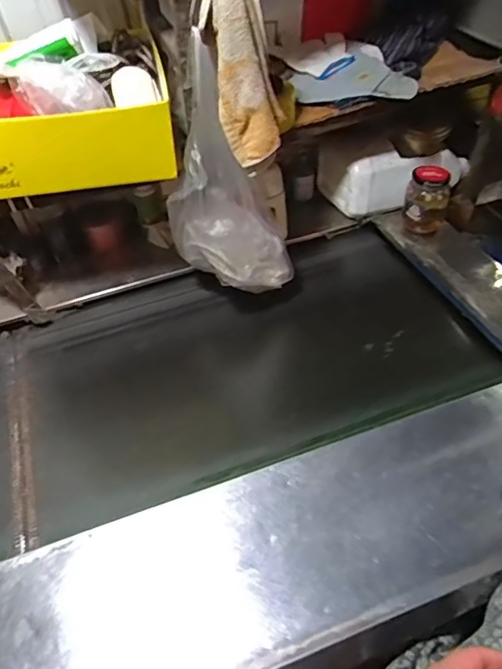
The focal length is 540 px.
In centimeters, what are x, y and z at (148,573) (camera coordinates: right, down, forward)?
(-12.3, 28.7, 64.6)

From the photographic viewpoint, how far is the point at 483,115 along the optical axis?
106.5 cm

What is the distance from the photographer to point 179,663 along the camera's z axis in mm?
578

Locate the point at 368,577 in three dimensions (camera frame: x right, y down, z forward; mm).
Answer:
(137, 283, 627)

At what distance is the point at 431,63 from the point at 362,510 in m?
0.817

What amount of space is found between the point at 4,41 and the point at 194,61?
0.385 meters

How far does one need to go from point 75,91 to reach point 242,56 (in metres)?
0.257

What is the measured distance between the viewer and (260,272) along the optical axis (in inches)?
36.55

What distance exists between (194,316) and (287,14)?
59.1 cm

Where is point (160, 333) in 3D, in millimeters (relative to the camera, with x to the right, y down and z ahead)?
(-174, -2, 1040)

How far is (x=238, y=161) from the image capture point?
78.2 cm

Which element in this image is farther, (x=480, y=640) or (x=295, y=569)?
(x=295, y=569)

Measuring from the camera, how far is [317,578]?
24.82 inches

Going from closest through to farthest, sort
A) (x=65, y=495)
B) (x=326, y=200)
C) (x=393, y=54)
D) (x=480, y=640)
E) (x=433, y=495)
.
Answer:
(x=480, y=640) → (x=433, y=495) → (x=65, y=495) → (x=393, y=54) → (x=326, y=200)

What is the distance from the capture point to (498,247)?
3.684 ft

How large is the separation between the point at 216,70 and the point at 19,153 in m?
0.290

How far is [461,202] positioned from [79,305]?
883 millimetres

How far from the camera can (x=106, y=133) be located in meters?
0.733

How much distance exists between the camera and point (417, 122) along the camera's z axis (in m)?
1.069

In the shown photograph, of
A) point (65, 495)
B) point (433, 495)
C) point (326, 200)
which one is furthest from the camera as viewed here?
point (326, 200)

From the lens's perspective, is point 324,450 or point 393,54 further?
point 393,54

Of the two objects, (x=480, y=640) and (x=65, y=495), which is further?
(x=65, y=495)

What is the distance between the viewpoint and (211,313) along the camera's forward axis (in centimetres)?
104.7
